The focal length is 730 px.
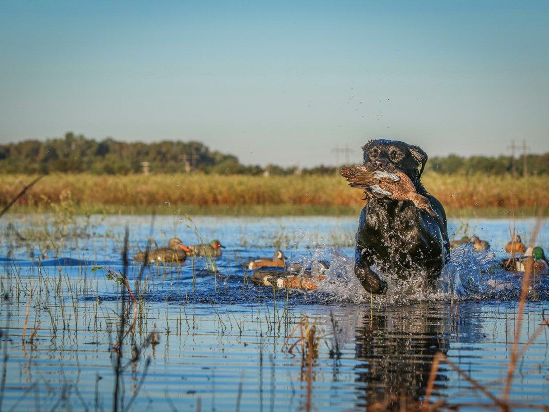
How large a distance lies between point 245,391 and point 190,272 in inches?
240

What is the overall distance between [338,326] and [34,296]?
3179 mm

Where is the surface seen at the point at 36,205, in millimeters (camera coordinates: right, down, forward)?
(-7917, -8, 24157)

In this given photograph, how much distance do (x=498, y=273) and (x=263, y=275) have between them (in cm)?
318

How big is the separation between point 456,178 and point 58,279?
20885 millimetres

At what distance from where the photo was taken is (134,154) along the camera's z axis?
259 ft

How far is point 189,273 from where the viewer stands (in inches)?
386

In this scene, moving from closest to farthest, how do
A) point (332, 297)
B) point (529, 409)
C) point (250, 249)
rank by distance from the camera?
point (529, 409) < point (332, 297) < point (250, 249)

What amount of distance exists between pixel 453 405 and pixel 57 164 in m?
46.6

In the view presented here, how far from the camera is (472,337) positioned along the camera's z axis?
5369mm

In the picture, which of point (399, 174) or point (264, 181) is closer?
point (399, 174)

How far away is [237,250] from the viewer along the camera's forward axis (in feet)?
42.3

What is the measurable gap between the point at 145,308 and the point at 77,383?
2525 millimetres

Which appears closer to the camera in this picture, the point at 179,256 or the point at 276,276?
the point at 276,276

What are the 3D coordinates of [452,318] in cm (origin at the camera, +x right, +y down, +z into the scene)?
(152, 96, 625)

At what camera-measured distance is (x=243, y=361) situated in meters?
4.60

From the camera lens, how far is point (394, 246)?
707 centimetres

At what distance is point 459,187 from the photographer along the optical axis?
2524 centimetres

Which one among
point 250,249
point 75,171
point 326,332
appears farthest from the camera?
point 75,171

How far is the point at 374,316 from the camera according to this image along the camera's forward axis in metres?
6.33

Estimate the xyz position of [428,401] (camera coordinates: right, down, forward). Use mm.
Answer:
(694, 884, 3288)

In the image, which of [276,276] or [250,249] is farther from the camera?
[250,249]

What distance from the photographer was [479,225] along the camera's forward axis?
18395mm
